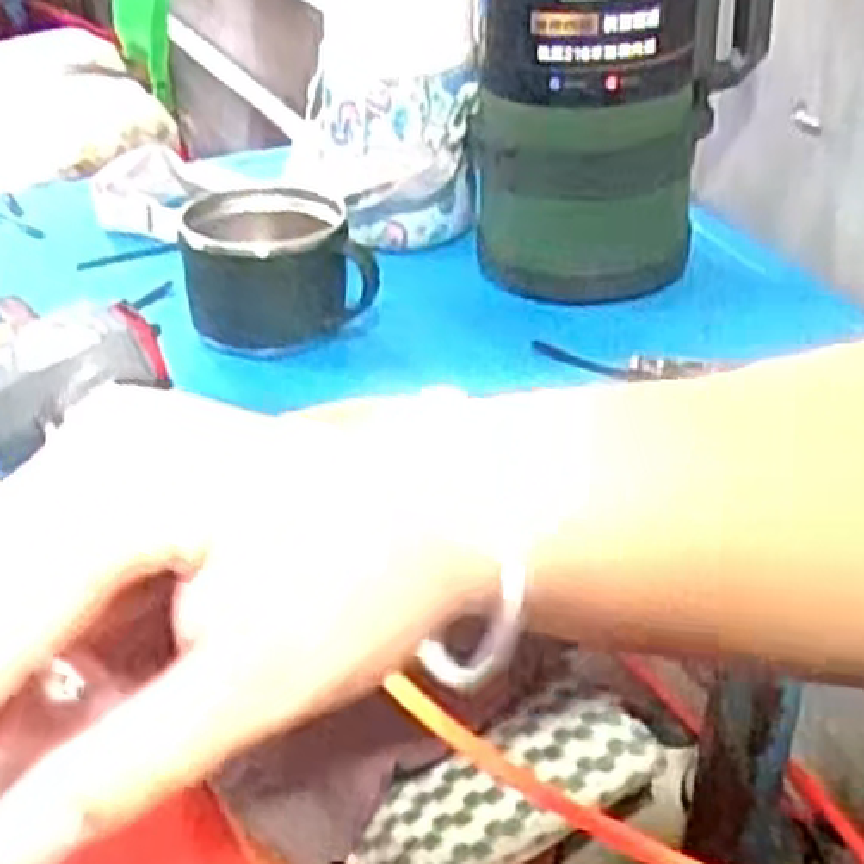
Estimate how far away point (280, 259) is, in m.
0.83
